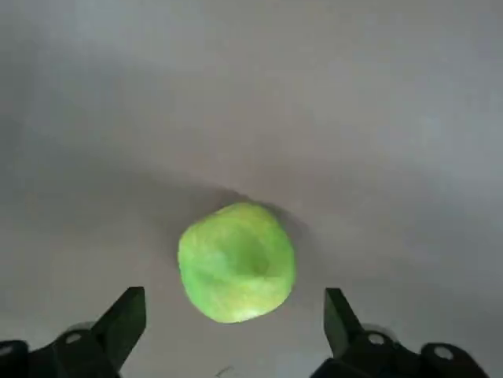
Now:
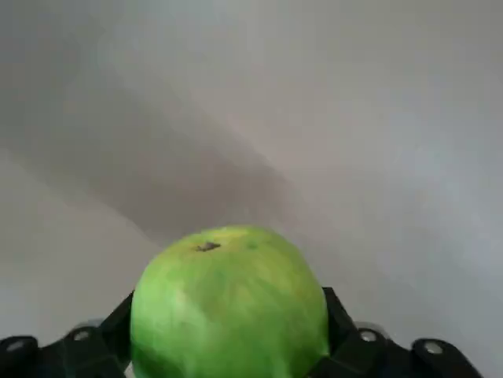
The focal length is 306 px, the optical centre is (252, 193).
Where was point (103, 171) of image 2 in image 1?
[68, 176]
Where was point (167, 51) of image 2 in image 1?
[80, 43]
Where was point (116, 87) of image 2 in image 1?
[50, 93]
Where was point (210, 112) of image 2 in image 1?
[137, 83]
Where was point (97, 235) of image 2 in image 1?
[85, 239]
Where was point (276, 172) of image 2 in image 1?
[216, 116]
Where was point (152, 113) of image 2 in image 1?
[88, 105]
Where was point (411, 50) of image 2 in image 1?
out of view
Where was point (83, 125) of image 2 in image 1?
[36, 140]
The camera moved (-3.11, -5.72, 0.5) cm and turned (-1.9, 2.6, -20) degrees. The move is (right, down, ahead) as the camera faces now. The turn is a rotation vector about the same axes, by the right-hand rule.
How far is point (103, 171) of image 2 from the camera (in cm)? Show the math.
Same point in image 1: (68, 176)
Lens distortion: small
Without the rotation = (68, 176) rotated by (1.9, -2.6, 20) degrees = (67, 99)
Shift in y = 99 − 171 = -72 px
Pixels from centre = 99 − 193 = -94 px
Depth = (focal length × move down − pixels from centre × move ahead) / shift = (306 × (-5.72) − (-94) × 0.5) / (-72) = (-1750.32 − (-47)) / (-72) = -1703.32 / (-72) = 23.7 cm
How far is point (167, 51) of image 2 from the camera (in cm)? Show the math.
Same point in image 1: (80, 43)
Lens distortion: small
Without the rotation = (80, 43) rotated by (1.9, -2.6, 20) degrees = (125, -28)
Shift in y = -28 − 51 = -79 px
Pixels from centre = -28 − 193 = -221 px
Depth = (focal length × move down − pixels from centre × move ahead) / shift = (306 × (-5.72) − (-221) × 0.5) / (-79) = (-1750.32 − (-110.5)) / (-79) = -1639.82 / (-79) = 20.8 cm
